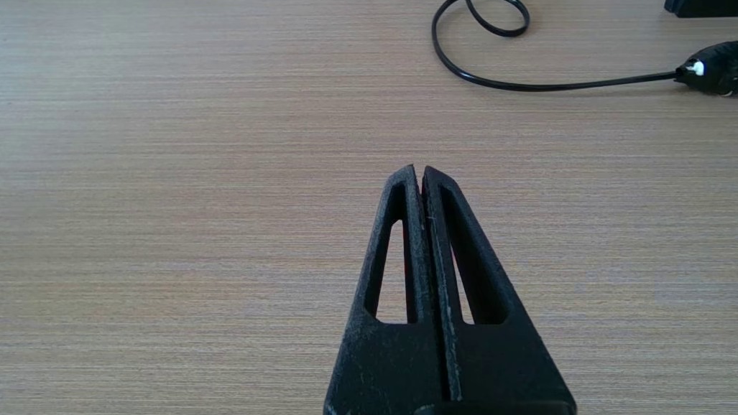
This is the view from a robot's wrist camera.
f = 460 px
The spot at pixel (35,129) is at a depth of 304 mm.
In camera coordinates, the spot at pixel (333,133) has a depth of 288 mm.
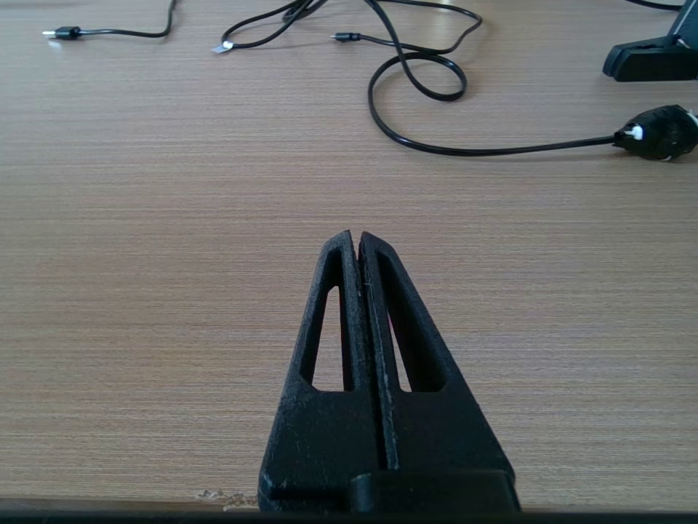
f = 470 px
The spot at pixel (552,401) is at a depth of 207 mm.
In camera coordinates, the spot at pixel (432,189) has a depth of 295 mm.
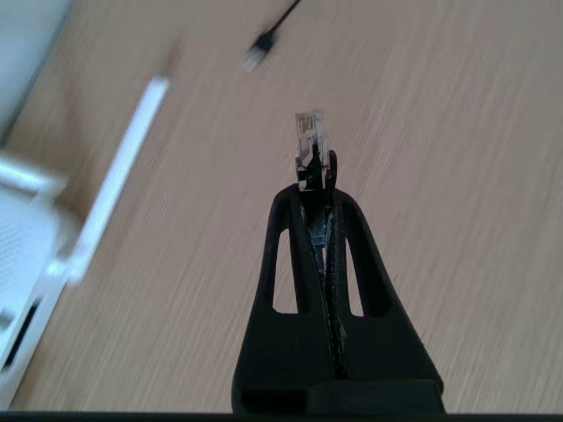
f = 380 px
The spot at pixel (489,364) is at a depth of 254 mm.
In camera coordinates, the spot at pixel (68,150) has a depth of 321 mm.
